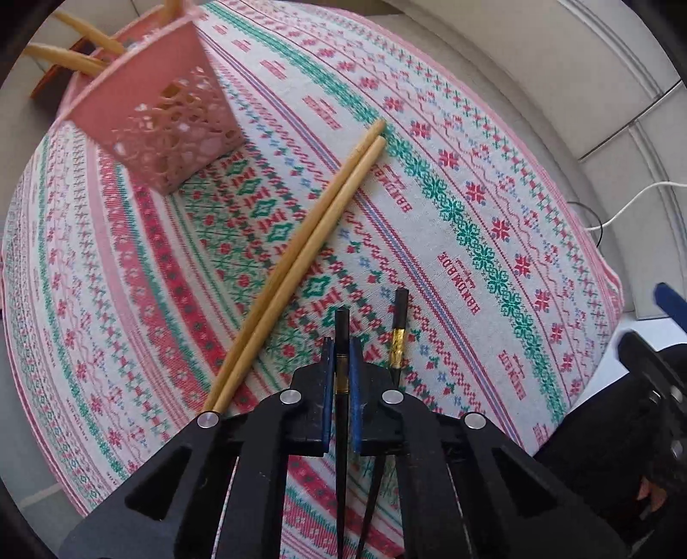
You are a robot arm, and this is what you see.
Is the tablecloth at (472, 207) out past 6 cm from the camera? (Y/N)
Y

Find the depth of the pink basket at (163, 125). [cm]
Its depth is about 9.3 cm.

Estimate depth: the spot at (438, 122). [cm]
Estimated at 15.6 cm.

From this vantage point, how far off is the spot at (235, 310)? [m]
That's 0.132 m.

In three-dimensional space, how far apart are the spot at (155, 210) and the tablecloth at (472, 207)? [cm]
Looks like 20.6 cm.

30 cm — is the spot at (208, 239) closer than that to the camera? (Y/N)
Y

